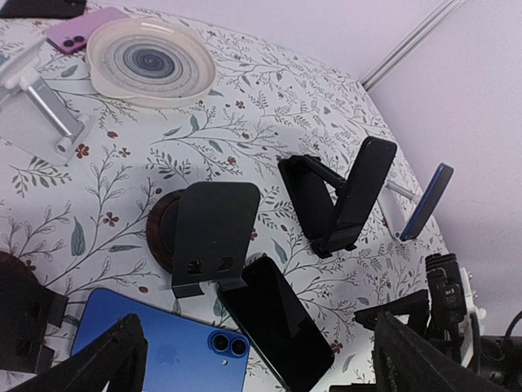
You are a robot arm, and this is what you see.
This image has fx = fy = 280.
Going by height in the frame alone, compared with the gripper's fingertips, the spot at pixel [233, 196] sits higher.
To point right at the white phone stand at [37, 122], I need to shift 23.0 cm to the left and 5.7 cm up.
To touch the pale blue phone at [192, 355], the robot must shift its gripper 5.5 cm to the left, 12.1 cm down and 5.9 cm forward.
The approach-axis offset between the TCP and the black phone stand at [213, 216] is 11.9 cm.
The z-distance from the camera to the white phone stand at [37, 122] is 21.9 cm.
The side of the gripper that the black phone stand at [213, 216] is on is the left.
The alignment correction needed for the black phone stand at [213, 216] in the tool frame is 3.5 cm to the left and 2.0 cm down.
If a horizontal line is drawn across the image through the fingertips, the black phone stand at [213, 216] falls above it.
